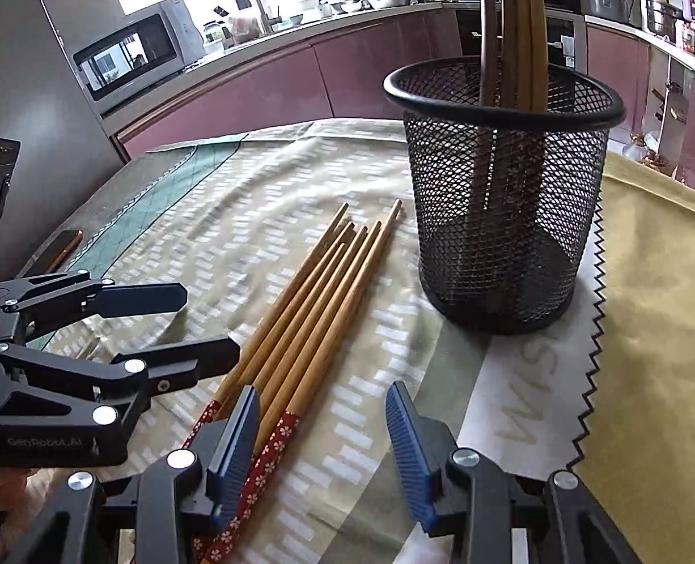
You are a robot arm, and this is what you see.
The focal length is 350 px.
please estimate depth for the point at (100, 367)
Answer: Around 94 mm
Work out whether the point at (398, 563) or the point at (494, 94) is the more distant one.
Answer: The point at (494, 94)
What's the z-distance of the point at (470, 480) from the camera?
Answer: Around 68 mm
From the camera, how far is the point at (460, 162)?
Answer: Around 99 mm
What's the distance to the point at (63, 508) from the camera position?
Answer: Around 45 mm
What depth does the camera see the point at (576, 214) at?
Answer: Around 99 mm
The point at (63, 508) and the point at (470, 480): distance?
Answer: Around 95 mm
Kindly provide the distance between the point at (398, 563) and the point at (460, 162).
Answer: Around 129 mm
